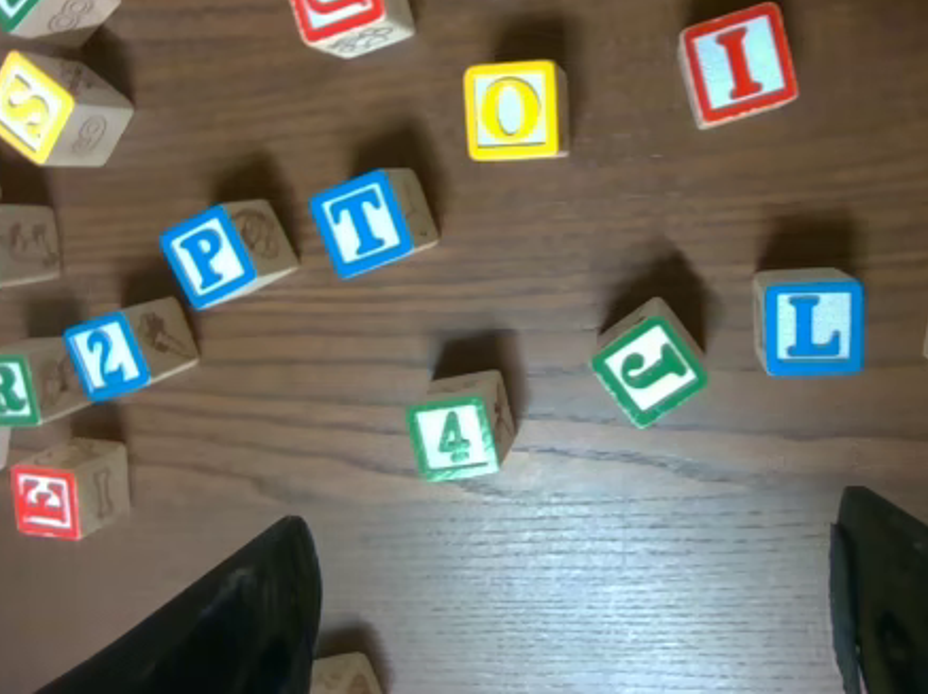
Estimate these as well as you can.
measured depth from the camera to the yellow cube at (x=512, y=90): 22.0 cm
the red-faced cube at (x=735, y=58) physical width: 3.2 cm
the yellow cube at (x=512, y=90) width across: 3.2 cm
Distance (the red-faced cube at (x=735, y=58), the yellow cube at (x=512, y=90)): 6.9 cm
